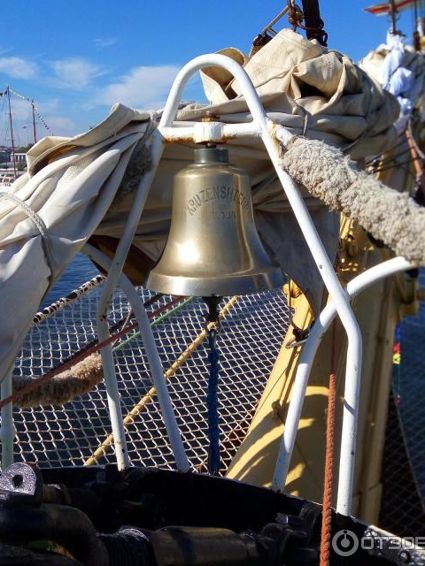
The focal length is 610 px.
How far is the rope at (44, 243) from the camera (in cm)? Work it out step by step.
Edge pixels: (9, 191), (54, 281)
True size ≈ 25.3 cm
Size in the image = sqrt((54 - 9)^2 + (281 - 191)^2) = 101 px
Distance = focal length * true size / size in the image = 610 * 25.3 / 101 = 152.8 cm
